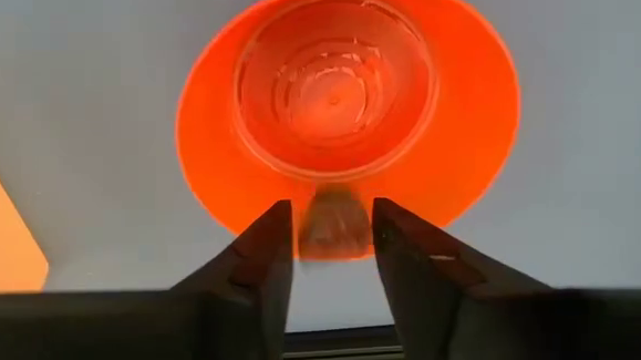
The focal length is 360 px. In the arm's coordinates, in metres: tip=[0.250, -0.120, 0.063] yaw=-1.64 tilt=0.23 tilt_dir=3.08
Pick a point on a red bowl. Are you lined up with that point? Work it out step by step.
Red bowl: at (348, 105)
Where the gripper would land: (319, 117)
Error right in the image ≈ 0.013 m
Error up in the image ≈ 0.006 m
Image right, in the arm's axes = (cos(yaw), sin(yaw)) = (cos(-1.64), sin(-1.64)) = (-0.069, -0.998)
Image up, in the arm's axes = (-sin(yaw), cos(yaw)) = (0.998, -0.069)
Move = error right × image right + error up × image up = 0.013 × (-0.069, -0.998) + 0.006 × (0.998, -0.069) = (0.005, -0.013) m
Goal = tip + move = (0.250, -0.120) + (0.005, -0.013) = (0.255, -0.133) m
Length of the move = √(0.005² + (-0.013)²) = 0.014 m
Lined up (within 0.02 m)? 0.014 < 0.02, so yes
